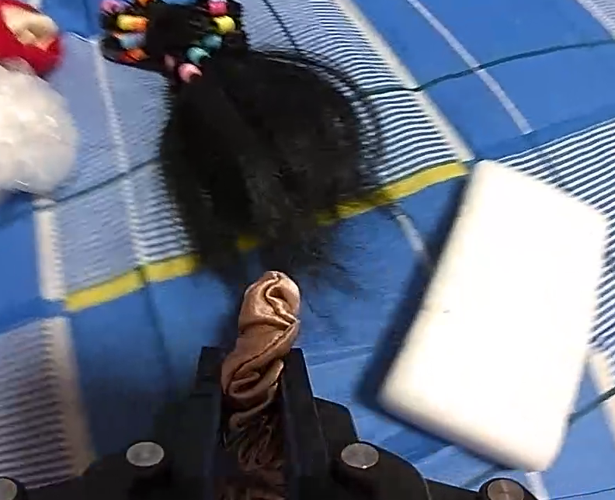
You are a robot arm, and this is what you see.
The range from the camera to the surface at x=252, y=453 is 4 inches.
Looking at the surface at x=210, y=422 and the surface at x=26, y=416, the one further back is the surface at x=26, y=416.
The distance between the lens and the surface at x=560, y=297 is 5 inches.
